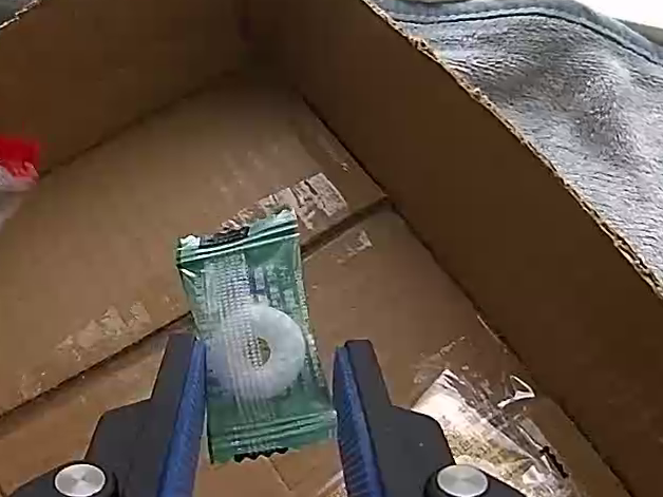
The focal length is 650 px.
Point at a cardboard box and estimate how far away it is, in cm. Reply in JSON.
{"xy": [203, 80], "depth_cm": 24.0}
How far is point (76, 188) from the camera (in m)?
0.224
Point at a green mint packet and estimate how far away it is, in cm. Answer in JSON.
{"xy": [244, 281], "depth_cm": 12.2}
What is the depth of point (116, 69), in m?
0.218
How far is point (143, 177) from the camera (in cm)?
22.3
